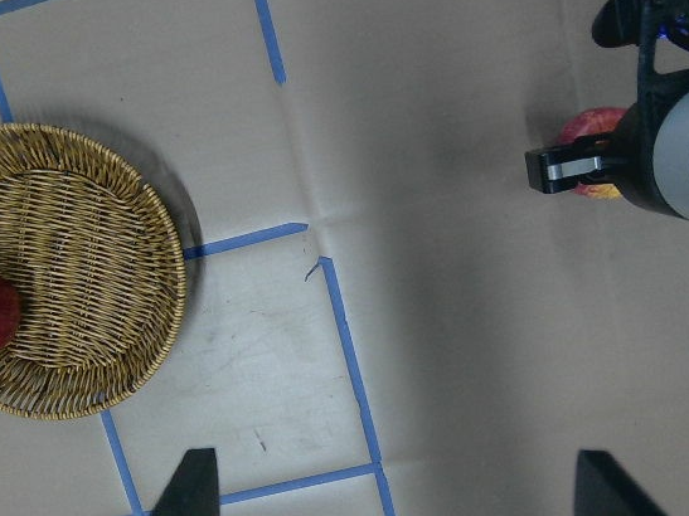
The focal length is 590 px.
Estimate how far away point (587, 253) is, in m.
0.52
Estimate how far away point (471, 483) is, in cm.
55.5
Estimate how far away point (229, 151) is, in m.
0.49
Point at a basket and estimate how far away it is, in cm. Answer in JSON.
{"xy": [37, 205], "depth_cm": 49.2}
